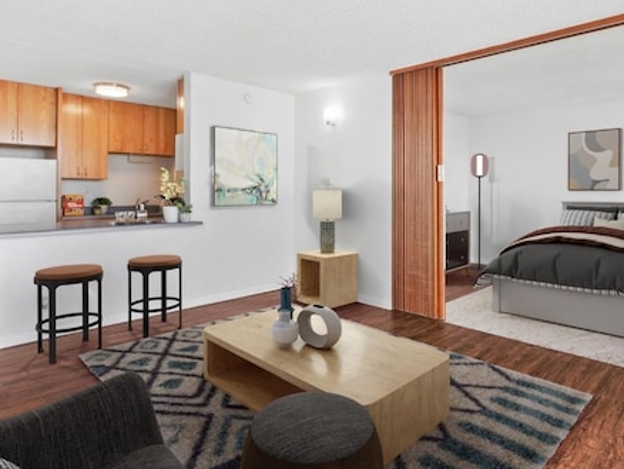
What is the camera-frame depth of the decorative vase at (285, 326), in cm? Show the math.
Edge pixels: (285, 309), (285, 348)
Physical span across the line of sight ≈ 22.0 cm
Span in the image = 348 - 309 = 39 px
Focal length ≈ 430 px
Distance from the camera = focal length × physical span / span in the image = 430 × 22.0 / 39 = 242.6 cm
